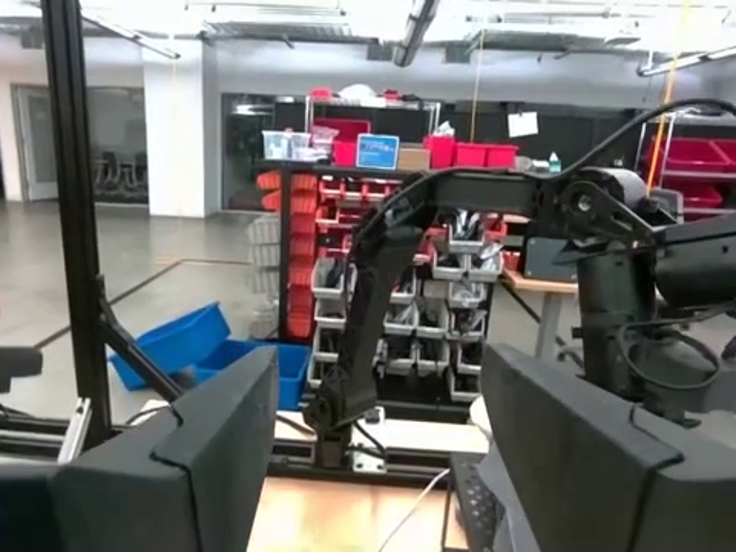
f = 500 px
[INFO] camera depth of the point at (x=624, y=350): 40.1 cm
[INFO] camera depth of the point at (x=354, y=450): 77.0 cm
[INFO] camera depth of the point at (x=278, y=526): 63.8 cm
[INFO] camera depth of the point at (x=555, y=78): 530.3 cm
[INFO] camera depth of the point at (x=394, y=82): 541.0 cm
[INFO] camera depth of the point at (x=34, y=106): 510.3 cm
